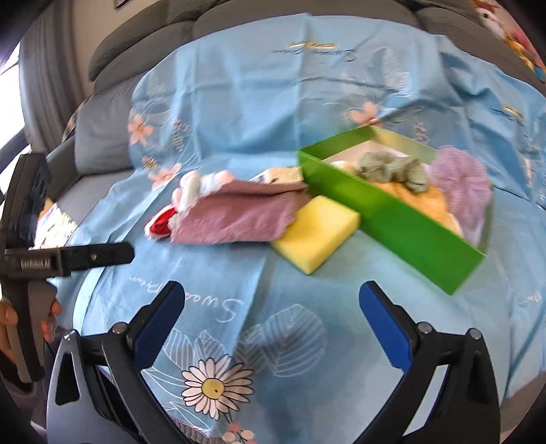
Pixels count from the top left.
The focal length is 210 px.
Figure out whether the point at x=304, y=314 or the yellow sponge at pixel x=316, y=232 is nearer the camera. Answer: The point at x=304, y=314 is nearer.
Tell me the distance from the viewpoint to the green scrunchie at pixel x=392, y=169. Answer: The green scrunchie at pixel x=392, y=169 sits about 21.6cm away.
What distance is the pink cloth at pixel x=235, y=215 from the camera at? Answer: Maybe 23.5cm.
